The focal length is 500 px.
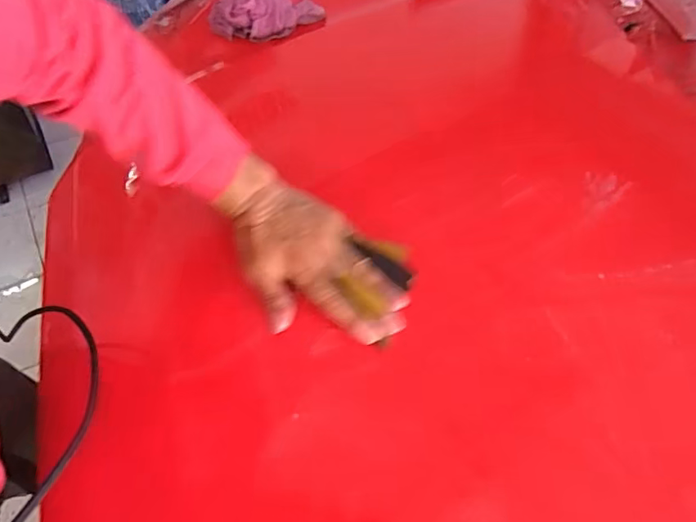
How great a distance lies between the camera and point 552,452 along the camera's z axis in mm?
415

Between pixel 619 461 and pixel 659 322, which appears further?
pixel 659 322

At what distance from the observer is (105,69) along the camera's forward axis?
1.197ft

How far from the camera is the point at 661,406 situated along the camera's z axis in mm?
438

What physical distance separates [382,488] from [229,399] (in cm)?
14.6

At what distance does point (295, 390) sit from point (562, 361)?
0.23 metres

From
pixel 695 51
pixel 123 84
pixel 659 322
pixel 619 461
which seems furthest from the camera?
pixel 695 51

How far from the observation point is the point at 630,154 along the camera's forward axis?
573 mm

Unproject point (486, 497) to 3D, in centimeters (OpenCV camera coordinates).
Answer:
(10.4, 18.0, 39.8)

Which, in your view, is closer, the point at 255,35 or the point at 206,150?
the point at 206,150

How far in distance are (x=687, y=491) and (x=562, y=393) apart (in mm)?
106

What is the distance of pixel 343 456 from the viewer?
41.6 centimetres

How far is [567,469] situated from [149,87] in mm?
445

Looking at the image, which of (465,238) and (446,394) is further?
(465,238)

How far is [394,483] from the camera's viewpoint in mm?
406

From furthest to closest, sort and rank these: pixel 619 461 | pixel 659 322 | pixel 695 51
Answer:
pixel 695 51, pixel 659 322, pixel 619 461

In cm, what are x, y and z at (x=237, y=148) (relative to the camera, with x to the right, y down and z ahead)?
(-10.3, -10.4, 45.1)

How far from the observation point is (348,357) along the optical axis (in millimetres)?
442

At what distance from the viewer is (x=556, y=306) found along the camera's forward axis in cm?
48.0

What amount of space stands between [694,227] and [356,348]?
1.204ft

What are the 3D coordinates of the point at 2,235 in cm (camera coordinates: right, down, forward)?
(-109.6, -8.2, 149.9)

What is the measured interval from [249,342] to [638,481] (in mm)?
329

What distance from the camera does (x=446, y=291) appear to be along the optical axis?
0.47 metres
